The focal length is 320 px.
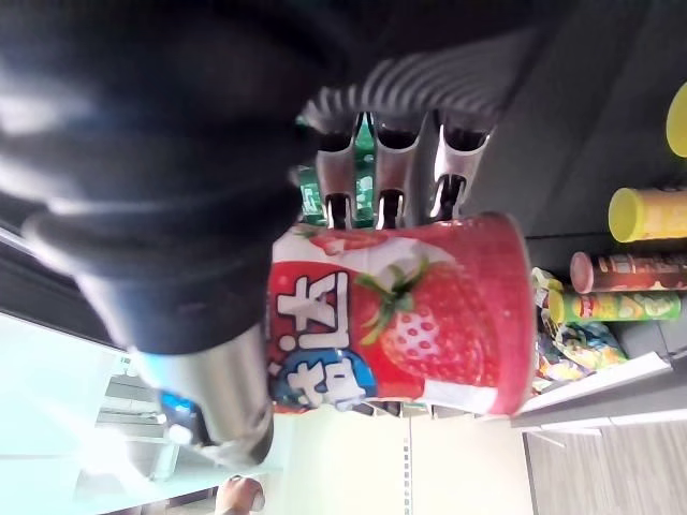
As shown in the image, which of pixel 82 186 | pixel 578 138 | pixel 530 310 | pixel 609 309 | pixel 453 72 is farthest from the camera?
pixel 609 309

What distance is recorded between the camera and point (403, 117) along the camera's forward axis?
97 millimetres

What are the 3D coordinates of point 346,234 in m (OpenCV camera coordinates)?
(0.004, -0.012, 0.109)

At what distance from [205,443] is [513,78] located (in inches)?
4.54

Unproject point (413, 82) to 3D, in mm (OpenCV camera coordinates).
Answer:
(18, -43, 73)

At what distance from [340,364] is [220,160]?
0.221 ft

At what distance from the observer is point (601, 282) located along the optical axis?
20.19 inches

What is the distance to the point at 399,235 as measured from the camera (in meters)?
0.107

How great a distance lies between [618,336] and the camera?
65.5 cm

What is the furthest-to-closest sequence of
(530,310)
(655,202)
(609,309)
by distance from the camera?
(609,309) → (655,202) → (530,310)

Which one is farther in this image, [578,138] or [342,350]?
[578,138]

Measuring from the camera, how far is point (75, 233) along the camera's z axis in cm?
5.0

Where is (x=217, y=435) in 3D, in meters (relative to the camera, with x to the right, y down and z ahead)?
(-0.029, 0.041, 0.080)

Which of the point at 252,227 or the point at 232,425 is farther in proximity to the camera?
the point at 232,425

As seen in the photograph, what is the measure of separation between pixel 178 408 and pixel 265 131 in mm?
65

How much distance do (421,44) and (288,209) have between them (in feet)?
0.134

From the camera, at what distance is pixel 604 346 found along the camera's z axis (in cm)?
62.0

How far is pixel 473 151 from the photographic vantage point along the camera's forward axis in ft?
0.401

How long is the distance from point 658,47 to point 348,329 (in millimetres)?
466

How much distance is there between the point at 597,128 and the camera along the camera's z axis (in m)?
0.414

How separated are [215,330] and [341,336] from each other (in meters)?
0.041

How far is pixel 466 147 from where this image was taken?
12.0 cm

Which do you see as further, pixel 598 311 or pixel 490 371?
pixel 598 311
